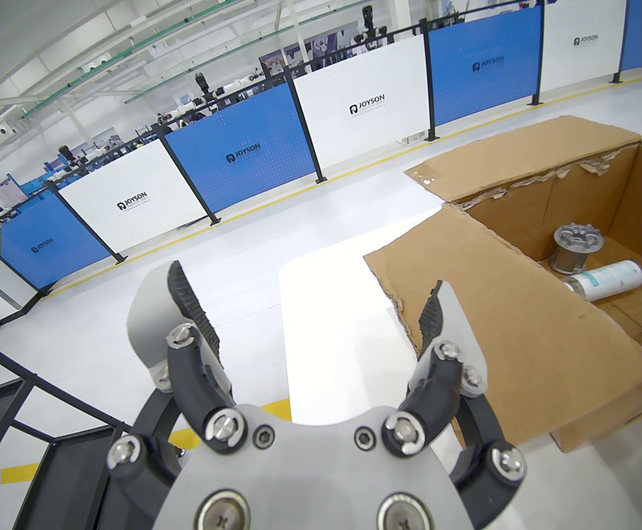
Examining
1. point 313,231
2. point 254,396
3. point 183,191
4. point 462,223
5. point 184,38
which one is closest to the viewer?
point 462,223

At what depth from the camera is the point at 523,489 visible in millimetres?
195

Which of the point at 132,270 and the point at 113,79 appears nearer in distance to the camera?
the point at 132,270

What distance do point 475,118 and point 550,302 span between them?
3.724 meters

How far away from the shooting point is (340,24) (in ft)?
18.154

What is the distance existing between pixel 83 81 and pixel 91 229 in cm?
615.1

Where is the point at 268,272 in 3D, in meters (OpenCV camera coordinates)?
(-0.319, 0.022, 1.789)

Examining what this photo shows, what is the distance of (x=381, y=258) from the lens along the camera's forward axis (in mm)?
285

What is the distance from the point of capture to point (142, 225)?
8.973 ft

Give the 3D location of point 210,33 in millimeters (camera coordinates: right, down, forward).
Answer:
(-2477, -5805, 5485)

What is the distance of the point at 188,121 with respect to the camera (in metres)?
2.669

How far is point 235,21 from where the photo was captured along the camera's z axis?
5387 millimetres

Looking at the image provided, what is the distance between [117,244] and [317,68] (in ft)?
10.136

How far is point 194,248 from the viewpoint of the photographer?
2.460 metres

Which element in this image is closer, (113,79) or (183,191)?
(183,191)

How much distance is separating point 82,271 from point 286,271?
3771 millimetres

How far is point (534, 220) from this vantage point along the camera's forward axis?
31.2 cm

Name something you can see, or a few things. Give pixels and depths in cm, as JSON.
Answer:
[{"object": "box", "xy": [502, 326], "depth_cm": 17.6}]
